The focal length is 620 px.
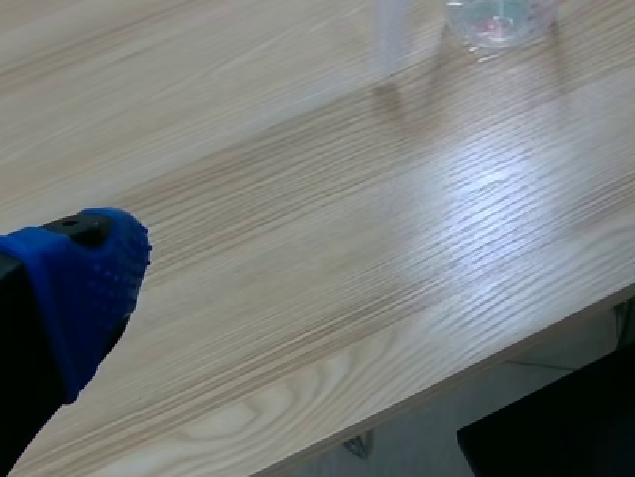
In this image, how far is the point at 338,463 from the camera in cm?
97.9

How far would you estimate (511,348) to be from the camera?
292 millimetres

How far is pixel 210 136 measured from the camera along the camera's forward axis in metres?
0.411

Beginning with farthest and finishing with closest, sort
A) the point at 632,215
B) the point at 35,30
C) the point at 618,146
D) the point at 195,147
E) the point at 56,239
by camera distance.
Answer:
the point at 35,30, the point at 195,147, the point at 618,146, the point at 632,215, the point at 56,239

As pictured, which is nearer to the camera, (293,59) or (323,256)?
(323,256)

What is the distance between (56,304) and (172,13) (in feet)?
1.506

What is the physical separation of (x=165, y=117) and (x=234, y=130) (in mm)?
56

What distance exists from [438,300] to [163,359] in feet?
0.473

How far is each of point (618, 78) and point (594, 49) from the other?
0.029 m

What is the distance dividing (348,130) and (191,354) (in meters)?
0.165

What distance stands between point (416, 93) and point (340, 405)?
0.671 feet

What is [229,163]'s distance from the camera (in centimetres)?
39.3

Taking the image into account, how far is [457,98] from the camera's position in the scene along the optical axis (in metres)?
0.384

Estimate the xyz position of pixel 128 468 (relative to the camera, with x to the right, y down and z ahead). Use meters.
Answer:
(-0.088, 0.108, 0.298)

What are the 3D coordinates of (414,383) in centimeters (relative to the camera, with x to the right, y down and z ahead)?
(4.5, 6.7, 29.1)

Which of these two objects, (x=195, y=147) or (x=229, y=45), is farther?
(x=229, y=45)

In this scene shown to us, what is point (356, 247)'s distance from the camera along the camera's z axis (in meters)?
0.339

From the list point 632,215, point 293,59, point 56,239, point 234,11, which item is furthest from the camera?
point 234,11

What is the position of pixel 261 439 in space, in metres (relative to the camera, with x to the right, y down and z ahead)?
(-0.026, 0.093, 0.292)

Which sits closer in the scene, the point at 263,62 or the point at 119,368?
the point at 119,368

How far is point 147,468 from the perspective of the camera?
29.6cm

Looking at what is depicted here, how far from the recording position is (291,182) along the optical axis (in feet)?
1.228

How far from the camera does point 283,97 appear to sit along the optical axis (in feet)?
1.368
